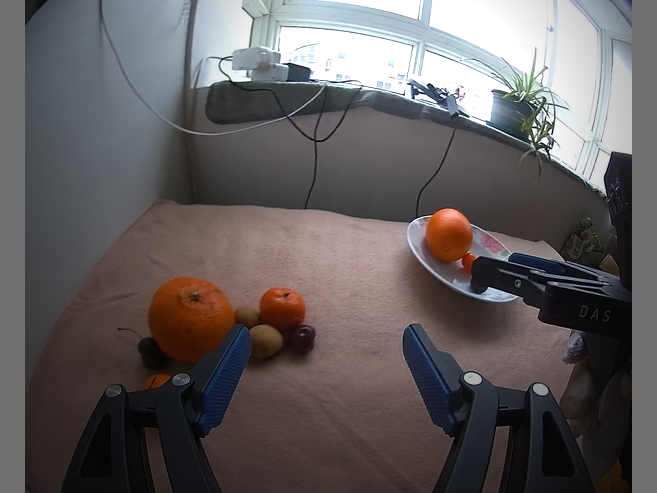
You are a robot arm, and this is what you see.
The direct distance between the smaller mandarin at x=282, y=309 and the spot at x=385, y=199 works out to 386 millimeters.
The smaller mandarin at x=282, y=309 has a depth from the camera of 202 millimeters.
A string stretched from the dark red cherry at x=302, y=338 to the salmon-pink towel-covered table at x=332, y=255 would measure 132 millimeters.
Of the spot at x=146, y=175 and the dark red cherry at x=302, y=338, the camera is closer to the dark red cherry at x=302, y=338.
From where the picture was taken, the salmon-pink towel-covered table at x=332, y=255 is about 307 millimeters away.
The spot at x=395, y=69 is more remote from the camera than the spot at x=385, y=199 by 490 millimeters.
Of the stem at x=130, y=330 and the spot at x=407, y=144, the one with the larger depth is the spot at x=407, y=144.
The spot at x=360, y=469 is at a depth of 120 millimeters.
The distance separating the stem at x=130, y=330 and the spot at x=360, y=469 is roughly 228 millimeters.
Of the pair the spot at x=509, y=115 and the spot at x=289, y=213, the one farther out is the spot at x=509, y=115.
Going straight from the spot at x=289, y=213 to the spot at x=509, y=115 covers 605 millimeters.
